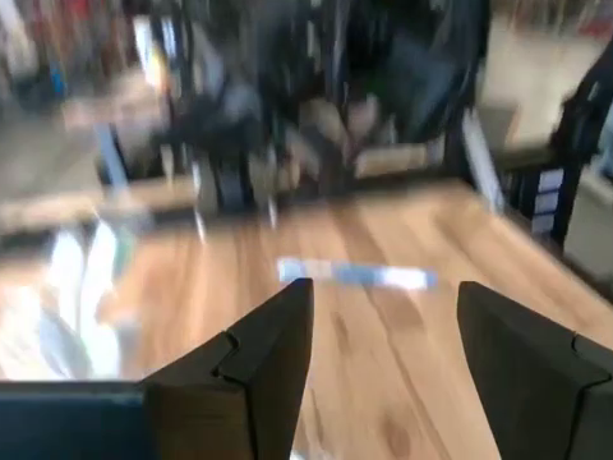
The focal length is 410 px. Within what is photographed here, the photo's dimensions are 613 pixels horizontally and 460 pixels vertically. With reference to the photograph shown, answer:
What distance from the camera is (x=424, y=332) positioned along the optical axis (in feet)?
1.291

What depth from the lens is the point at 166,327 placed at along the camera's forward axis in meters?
0.453

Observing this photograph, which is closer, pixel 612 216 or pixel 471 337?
pixel 471 337

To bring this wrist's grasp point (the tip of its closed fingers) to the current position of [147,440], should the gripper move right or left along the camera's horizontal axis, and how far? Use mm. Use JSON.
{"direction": "left", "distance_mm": 35}

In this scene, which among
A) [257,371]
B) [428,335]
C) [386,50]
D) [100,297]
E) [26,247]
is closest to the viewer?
[257,371]

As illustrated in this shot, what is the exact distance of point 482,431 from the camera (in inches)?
11.66

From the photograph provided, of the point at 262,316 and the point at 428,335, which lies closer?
the point at 262,316

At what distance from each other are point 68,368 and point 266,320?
0.419 meters

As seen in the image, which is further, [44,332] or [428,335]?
[44,332]

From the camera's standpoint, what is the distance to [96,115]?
4.949ft

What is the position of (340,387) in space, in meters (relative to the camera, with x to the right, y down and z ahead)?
(0.030, 0.135, 0.352)

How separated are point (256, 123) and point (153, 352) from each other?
0.253m

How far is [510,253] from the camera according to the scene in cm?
48.7

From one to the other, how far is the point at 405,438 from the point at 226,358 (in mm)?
285

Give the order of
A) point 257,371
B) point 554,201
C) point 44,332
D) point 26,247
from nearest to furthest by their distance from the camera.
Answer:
1. point 257,371
2. point 44,332
3. point 26,247
4. point 554,201

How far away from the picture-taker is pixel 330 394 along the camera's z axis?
349 mm

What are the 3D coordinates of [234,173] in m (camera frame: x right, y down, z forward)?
(-0.105, -0.085, 0.634)

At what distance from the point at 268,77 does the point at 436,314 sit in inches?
10.87

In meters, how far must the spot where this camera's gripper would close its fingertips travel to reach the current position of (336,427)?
0.251

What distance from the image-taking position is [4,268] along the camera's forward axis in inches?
23.94

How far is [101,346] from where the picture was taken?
0.440m

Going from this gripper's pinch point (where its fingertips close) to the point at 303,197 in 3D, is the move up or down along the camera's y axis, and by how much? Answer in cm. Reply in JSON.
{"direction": "up", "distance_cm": 7.3}

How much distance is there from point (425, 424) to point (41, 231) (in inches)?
24.26

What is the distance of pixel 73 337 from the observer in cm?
45.9

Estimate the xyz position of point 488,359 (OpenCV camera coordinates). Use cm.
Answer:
(3.8, 2.7, 8.3)

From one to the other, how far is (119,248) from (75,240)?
68mm

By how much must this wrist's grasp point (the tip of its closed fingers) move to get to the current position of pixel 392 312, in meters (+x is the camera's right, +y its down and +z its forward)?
(0.069, 0.066, 0.318)
